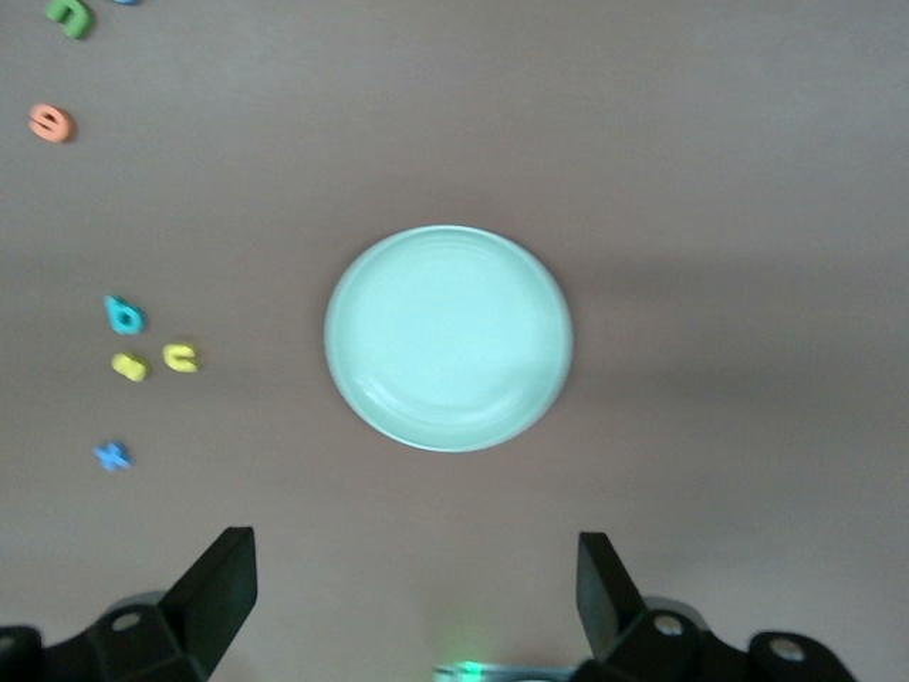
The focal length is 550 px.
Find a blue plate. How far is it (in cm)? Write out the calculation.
Pixel: (449, 323)
Opposite edges: (325, 338), (571, 338)
Span in pixels = 571 - 325 = 246 px
Real span ≈ 20.3 cm
Depth = focal length · real span / span in pixels = 550 · 20.3 / 246 = 45.4 cm
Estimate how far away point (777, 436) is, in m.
0.505
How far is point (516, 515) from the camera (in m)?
0.542
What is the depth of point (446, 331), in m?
0.472
